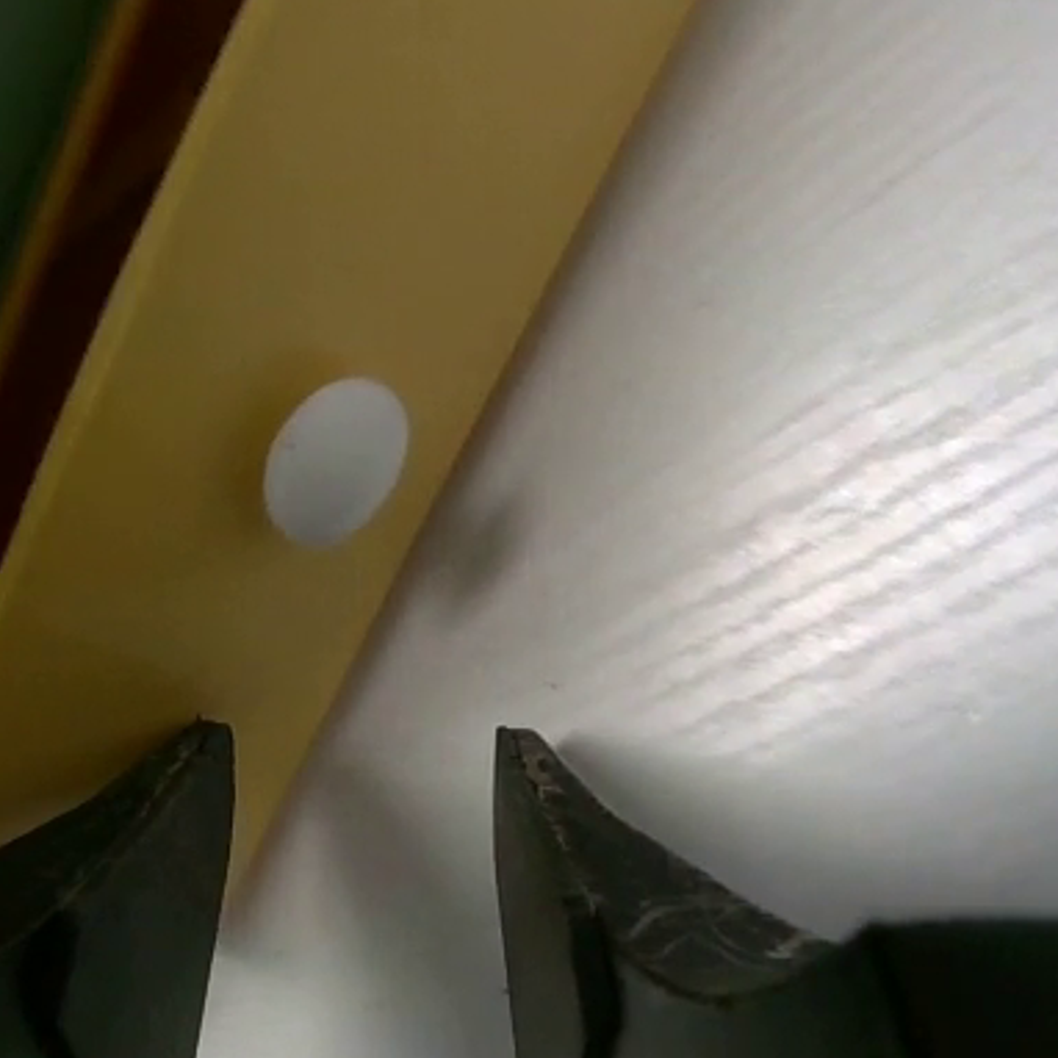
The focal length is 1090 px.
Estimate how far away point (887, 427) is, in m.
0.14
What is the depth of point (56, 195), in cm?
10.2
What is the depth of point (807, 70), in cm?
14.3
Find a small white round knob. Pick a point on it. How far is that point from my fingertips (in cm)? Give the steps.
Where the fingertips would meet: at (358, 750), depth ≈ 14.9 cm
Small white round knob: at (336, 463), depth ≈ 12.3 cm
Ahead = object depth − fingertip depth = 12.3 − 14.9 = -2.6 cm
Right of the fingertips ≈ -0.2 cm
Down from the fingertips ≈ -3.5 cm
Straight-line distance = √(ahead² + right² + down²) = √((-2.6)² + (-0.2)² + (-3.5)²) = 4.4 cm
